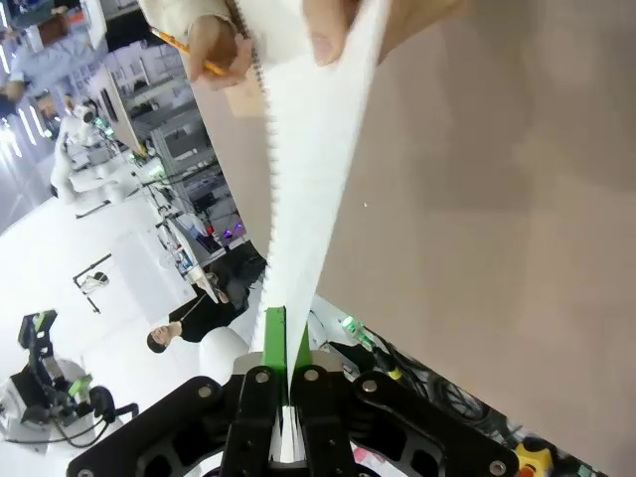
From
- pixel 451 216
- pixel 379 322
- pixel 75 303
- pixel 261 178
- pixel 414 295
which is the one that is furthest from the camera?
pixel 75 303

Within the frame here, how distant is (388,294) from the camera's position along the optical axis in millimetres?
488

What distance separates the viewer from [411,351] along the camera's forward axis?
517 millimetres

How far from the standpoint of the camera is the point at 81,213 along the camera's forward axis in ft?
6.72

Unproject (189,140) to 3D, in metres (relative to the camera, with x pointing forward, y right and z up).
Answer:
(2.105, -0.812, 0.671)

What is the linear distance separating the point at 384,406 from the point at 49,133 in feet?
11.84

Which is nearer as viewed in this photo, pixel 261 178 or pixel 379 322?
pixel 379 322

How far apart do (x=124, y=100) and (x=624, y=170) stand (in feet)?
6.69

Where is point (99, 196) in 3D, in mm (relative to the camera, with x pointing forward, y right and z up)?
(1907, -1330, 312)

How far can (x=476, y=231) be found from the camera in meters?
0.30

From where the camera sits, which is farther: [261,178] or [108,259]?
[108,259]

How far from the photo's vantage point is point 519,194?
0.24m

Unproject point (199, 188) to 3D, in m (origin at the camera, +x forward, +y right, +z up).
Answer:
(2.232, -0.772, 0.383)

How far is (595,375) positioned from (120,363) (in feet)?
8.87

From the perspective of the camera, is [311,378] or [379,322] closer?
[311,378]

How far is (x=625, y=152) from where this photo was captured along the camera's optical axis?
158mm

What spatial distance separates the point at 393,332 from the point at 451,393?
0.36 metres

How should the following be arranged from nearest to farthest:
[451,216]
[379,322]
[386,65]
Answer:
[386,65]
[451,216]
[379,322]

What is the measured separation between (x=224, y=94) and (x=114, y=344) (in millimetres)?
2325

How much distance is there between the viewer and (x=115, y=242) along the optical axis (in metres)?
2.21

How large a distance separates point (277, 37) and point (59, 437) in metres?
0.57

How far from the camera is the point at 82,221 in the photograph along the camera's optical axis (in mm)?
2098

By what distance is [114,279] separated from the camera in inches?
87.46
